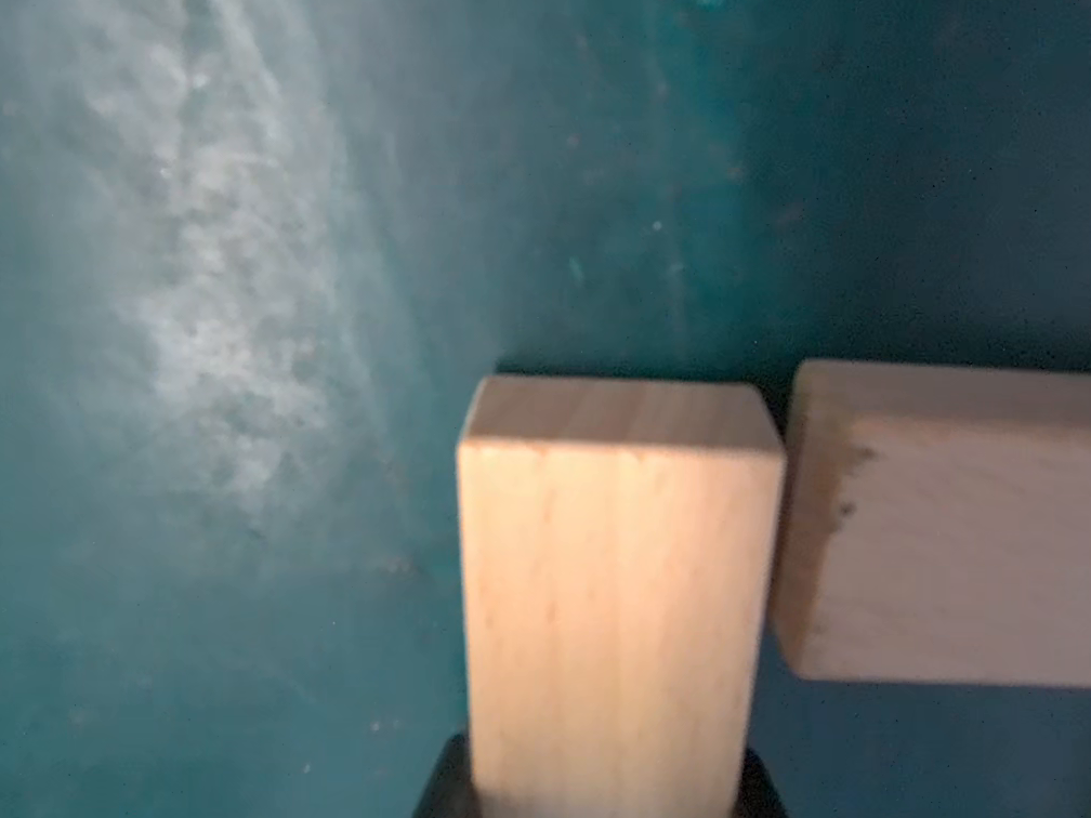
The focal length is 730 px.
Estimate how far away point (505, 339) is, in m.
0.080
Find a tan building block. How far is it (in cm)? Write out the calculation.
Position in the image: (609, 599)
Edge pixels: (469, 712), (747, 726)
Size in the image = √((747 - 469)² + (726 - 712)²) = 278 px
Actual size ≈ 2.7 cm
Depth = focal length × actual size / size in the image = 730 × 2.7 / 278 = 7.1 cm
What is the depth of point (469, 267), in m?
0.077
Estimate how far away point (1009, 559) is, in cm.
7.3
